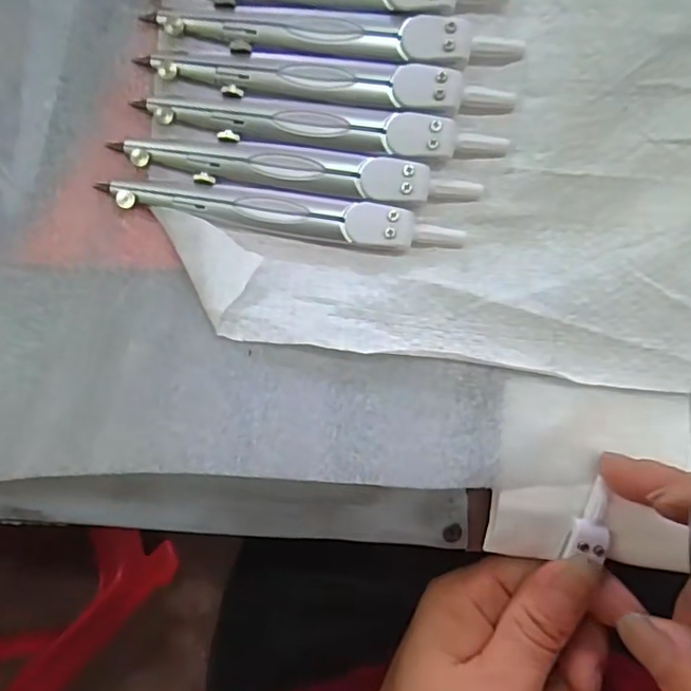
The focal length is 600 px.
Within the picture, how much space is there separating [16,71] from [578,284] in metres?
0.214

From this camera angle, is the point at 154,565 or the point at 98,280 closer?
the point at 98,280

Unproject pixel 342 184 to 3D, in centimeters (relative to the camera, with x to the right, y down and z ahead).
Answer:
(-0.1, -5.6, 21.2)

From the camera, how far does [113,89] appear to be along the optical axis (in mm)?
215

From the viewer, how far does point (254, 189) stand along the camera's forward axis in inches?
8.48

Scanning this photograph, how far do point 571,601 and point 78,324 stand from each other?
197 millimetres

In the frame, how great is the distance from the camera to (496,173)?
0.705 ft

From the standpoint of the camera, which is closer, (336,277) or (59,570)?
(336,277)

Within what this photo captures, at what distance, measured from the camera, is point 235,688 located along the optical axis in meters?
0.382

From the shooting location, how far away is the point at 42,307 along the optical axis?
0.214 meters

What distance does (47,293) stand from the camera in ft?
0.706

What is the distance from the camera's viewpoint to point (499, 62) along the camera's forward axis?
21.3 cm

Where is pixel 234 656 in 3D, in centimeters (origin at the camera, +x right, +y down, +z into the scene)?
(-7.2, 20.2, 39.2)

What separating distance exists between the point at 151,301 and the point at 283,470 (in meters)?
0.077

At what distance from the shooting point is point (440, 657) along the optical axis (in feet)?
0.689

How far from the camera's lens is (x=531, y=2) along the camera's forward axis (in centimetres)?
21.1

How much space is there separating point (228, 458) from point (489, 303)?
10.3cm

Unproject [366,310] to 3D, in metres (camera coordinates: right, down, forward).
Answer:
(0.007, -0.012, 0.207)

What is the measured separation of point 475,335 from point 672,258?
0.247ft

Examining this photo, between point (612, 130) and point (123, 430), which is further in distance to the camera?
point (612, 130)

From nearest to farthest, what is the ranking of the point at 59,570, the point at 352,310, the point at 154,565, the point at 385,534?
the point at 352,310, the point at 385,534, the point at 154,565, the point at 59,570

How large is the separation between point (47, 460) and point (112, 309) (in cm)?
5.4

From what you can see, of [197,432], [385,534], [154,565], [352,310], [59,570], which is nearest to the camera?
[197,432]
